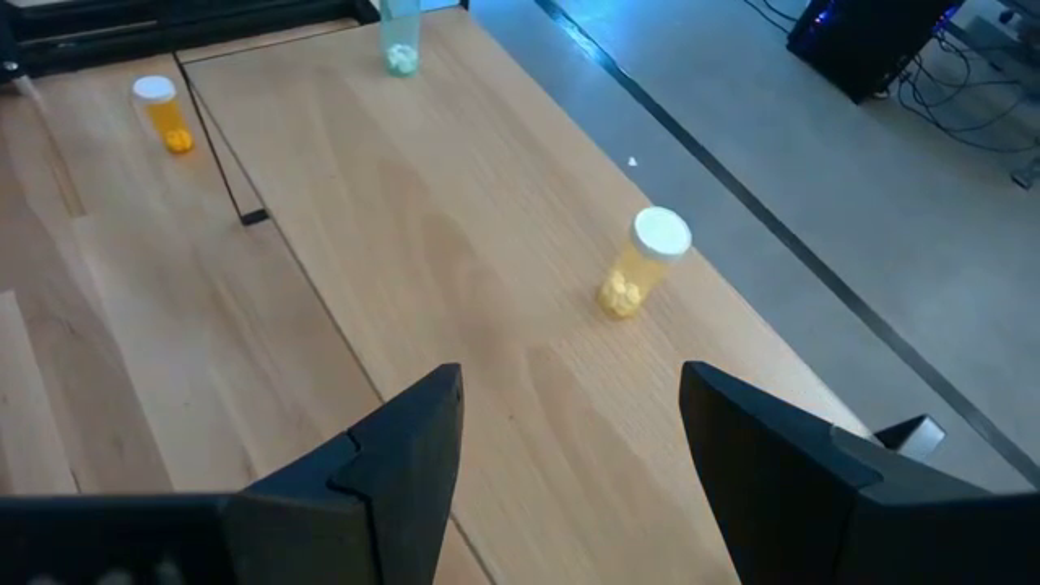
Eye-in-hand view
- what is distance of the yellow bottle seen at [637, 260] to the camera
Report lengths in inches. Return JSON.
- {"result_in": 9.5}
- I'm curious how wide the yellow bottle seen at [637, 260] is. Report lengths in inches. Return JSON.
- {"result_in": 0.9}
